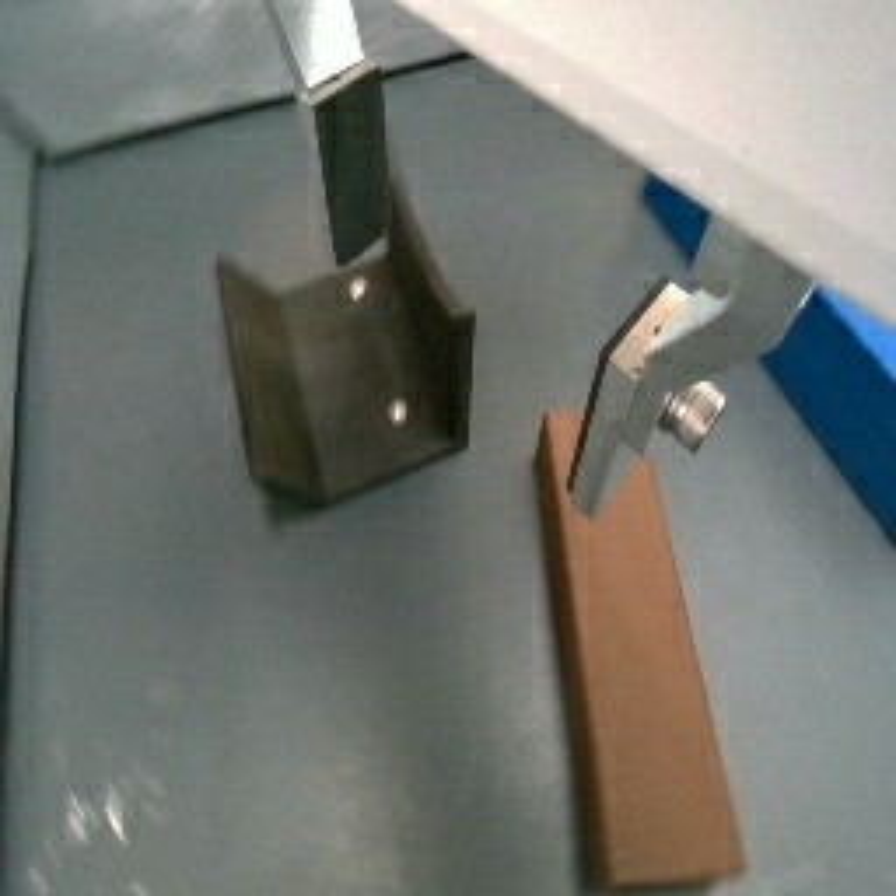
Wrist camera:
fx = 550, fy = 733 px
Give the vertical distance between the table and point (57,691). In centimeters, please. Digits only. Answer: 0.0
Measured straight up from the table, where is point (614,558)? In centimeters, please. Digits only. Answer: 2.8
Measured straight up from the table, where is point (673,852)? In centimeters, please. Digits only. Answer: 2.9
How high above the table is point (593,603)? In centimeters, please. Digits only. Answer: 2.8
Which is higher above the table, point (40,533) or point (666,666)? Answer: point (666,666)
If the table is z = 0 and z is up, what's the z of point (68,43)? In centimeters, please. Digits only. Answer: 4.4
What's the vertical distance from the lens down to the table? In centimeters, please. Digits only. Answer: 23.8
